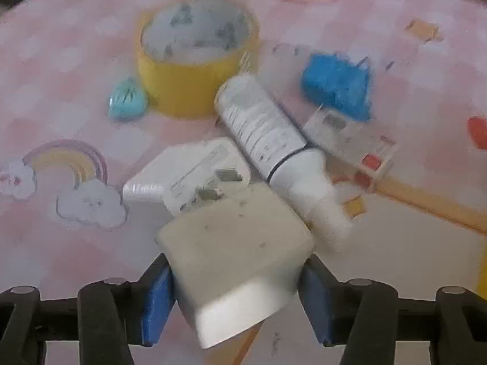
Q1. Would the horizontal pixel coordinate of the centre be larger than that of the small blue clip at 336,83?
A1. no

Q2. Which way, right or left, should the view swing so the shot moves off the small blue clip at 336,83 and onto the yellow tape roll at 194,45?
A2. left

